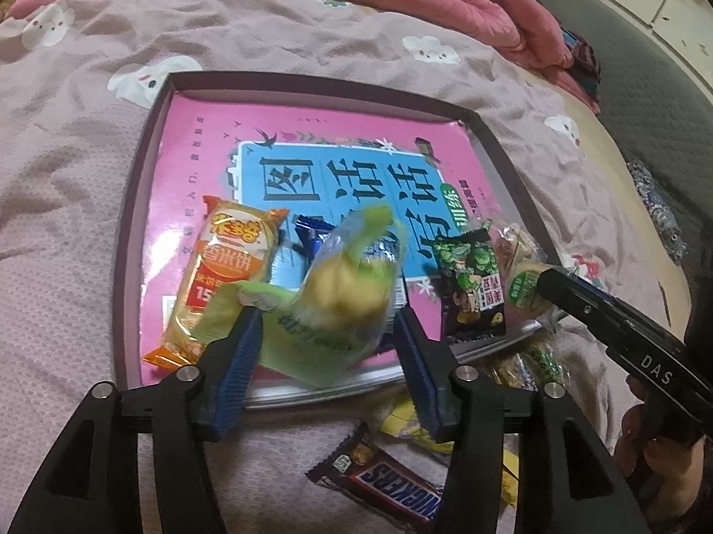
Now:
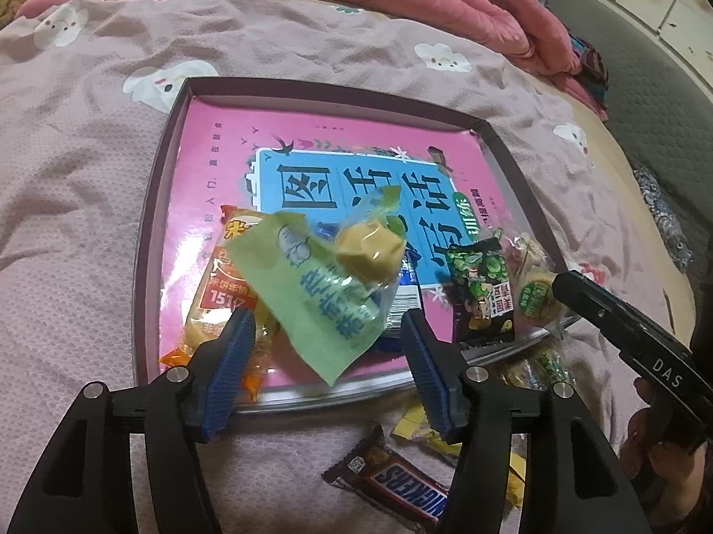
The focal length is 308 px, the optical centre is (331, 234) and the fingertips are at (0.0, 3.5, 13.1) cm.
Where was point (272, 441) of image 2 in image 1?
[254, 439]
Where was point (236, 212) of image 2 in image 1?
[221, 205]
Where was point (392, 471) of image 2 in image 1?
[378, 470]
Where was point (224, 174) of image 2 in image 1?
[206, 168]
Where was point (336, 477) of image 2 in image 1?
[321, 476]
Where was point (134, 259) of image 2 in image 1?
[115, 255]
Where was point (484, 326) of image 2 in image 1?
[473, 319]
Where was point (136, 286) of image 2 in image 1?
[116, 282]
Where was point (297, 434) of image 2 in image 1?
[280, 432]
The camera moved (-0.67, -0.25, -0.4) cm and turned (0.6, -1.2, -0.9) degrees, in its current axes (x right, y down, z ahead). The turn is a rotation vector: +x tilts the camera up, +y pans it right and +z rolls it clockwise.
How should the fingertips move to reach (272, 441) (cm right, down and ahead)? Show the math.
Match in image 1: (254, 439)
Lens distortion: too large to triangulate
Estimated depth ≈ 12.0 cm
Right of the camera ≈ -2.8 cm
Down from the camera ≈ 9.8 cm
Offset = (right, down, depth) − fingertips = (-2.8, 9.8, 12.0) − (0.0, 3.5, 13.1) = (-2.8, 6.3, -1.1) cm
Between the fingers? no
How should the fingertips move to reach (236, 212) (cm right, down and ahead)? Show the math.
Match in image 1: (221, 205)
Lens distortion: too large to triangulate
Estimated depth ≈ 15.7 cm
Right of the camera ≈ -5.0 cm
Down from the camera ≈ -1.2 cm
Offset = (right, down, depth) − fingertips = (-5.0, -1.2, 15.7) − (0.0, 3.5, 13.1) = (-5.0, -4.7, 2.6) cm
Between the fingers? no
